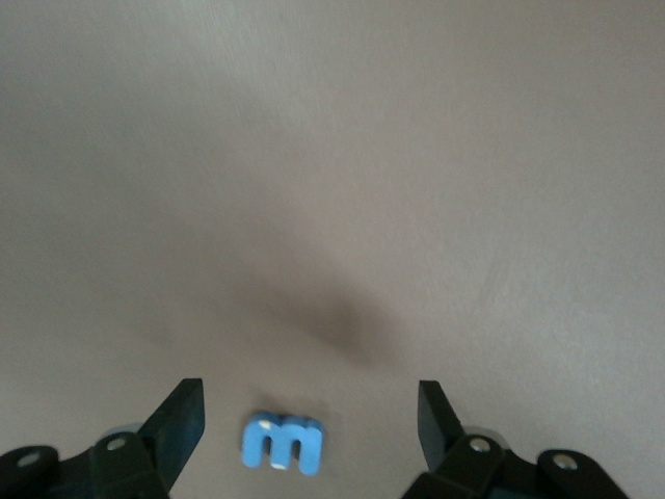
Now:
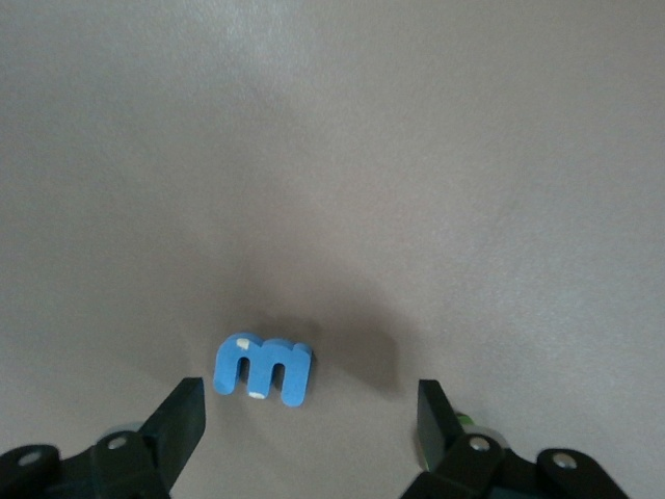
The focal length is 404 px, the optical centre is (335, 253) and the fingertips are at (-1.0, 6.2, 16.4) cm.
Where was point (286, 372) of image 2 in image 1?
[302, 447]
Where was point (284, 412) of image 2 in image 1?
[301, 481]
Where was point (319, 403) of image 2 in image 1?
[331, 470]
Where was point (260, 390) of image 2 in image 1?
[281, 462]
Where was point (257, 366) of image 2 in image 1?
[278, 443]
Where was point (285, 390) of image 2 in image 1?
[302, 462]
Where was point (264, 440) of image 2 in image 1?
out of view
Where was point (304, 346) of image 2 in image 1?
[317, 424]
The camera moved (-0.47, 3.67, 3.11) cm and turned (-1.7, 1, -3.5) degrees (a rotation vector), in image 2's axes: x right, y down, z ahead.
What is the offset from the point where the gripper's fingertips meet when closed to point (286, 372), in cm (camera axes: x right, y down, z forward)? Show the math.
Match in image 1: (302, 447)
Lens distortion: small
With the camera's turn undone = (302, 447) rotated by (1.7, -1, 3.5) degrees = (284, 430)
Shift in y = 430 - 372 = 58 px
Pixels from centre = 430 - 253 = 177 px
Depth = (focal length * move down - pixels from centre * move ahead) / shift = (404 * 3.67 - 177 * 3.11) / 58 = (1482.68 - 550.47) / 58 = 932.21 / 58 = 16.1 cm
Right of the camera = (x - centre x) * depth / focal length = (286 - 335) * 16.1 / 404 = -2.0 cm
Down from the camera = (y - centre y) * depth / focal length = (372 - 253) * 16.1 / 404 = 4.7 cm
From the fingertips = (right, down, depth) - fingertips = (-2.0, 4.7, 16.1) - (-1.0, 6.2, 16.4) = (-1.0, -1.5, -0.3) cm
Would the fingertips close on that exact spot? maybe
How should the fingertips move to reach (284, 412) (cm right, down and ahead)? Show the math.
Match in image 1: (301, 481)
Lens distortion: small
With the camera's turn undone = (301, 481) rotated by (1.7, -1, 3.5) degrees = (281, 463)
Shift in y = 463 - 412 = 51 px
Pixels from centre = 463 - 253 = 210 px
Depth = (focal length * move down - pixels from centre * move ahead) / shift = (404 * 3.67 - 210 * 3.11) / 51 = (1482.68 - 653.1) / 51 = 829.58 / 51 = 16.3 cm
Right of the camera = (x - centre x) * depth / focal length = (284 - 335) * 16.3 / 404 = -2.1 cm
Down from the camera = (y - centre y) * depth / focal length = (412 - 253) * 16.3 / 404 = 6.4 cm
From the fingertips = (right, down, depth) - fingertips = (-2.1, 6.4, 16.3) - (-1.0, 6.2, 16.4) = (-1.1, 0.2, -0.1) cm
Would the fingertips close on that exact spot? yes
